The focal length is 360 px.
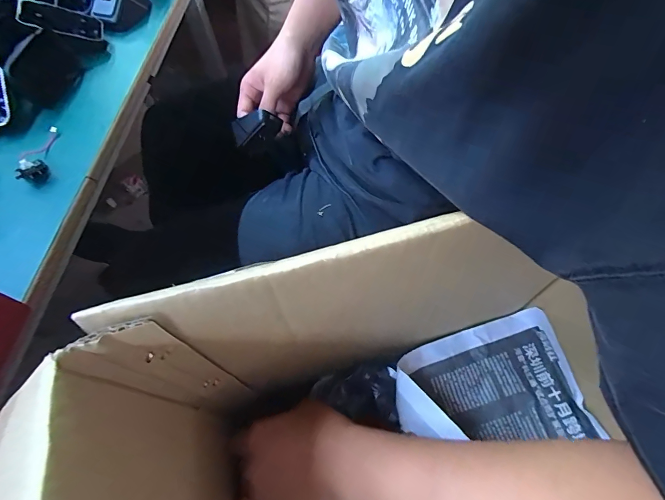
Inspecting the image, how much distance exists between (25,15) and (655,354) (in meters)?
0.530

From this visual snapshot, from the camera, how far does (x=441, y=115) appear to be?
0.571 feet

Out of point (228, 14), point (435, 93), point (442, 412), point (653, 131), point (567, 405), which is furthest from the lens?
point (228, 14)

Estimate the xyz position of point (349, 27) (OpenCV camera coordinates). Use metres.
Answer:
(0.017, -0.220, 0.354)

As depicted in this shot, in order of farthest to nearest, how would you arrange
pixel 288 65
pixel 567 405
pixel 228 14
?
1. pixel 228 14
2. pixel 288 65
3. pixel 567 405

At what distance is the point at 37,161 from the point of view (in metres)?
0.312

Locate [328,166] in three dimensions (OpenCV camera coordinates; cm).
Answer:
(-0.4, -10.7, 46.2)

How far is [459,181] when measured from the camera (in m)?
0.186

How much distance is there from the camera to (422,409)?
33.2cm

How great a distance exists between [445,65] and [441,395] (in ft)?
1.088

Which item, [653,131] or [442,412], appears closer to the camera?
[653,131]

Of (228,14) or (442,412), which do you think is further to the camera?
(228,14)

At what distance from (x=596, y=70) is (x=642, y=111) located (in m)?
0.019

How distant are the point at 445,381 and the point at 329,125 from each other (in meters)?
0.330

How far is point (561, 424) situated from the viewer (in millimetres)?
357

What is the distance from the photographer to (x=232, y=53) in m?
1.049

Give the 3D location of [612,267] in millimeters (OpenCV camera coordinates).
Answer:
(99, 6, 125)

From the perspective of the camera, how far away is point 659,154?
10.1cm

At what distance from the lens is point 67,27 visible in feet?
1.225

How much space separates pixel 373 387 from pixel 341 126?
0.983 feet

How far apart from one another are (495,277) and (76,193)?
427mm

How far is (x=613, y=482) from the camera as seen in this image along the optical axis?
0.572ft

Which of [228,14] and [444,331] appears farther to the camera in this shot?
[228,14]
